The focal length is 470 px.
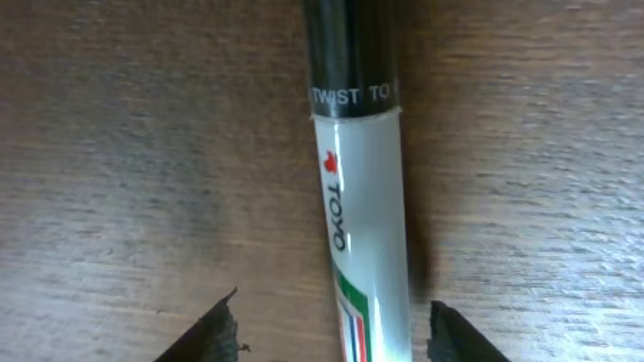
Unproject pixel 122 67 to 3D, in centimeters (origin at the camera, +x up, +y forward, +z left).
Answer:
(2.4, 9.8, 4.2)

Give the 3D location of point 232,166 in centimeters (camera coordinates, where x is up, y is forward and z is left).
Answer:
(0.3, 10.3, 2.0)

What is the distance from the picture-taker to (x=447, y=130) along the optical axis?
89 millimetres

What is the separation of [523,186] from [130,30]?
85 millimetres

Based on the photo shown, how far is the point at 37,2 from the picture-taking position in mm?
96

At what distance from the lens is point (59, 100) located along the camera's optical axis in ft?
0.34

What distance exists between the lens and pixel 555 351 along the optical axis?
10.6cm

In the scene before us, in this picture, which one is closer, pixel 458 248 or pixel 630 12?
pixel 630 12

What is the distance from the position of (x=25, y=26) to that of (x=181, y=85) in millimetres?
37

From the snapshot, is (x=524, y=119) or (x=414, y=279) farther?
(x=414, y=279)

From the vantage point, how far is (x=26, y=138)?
0.11 metres

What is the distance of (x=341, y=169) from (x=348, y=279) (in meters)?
0.02

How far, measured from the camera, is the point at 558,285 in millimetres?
99

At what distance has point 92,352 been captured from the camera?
0.14m

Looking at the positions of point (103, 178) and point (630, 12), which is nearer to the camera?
point (630, 12)

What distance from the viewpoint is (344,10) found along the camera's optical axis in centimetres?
7.1

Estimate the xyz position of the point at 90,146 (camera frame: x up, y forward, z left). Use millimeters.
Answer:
(8, 109, 54)

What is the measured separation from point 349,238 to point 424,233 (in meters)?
0.02

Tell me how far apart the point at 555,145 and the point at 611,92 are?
1.3cm

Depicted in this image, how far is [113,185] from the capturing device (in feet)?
0.37

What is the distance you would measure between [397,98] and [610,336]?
7.3 cm
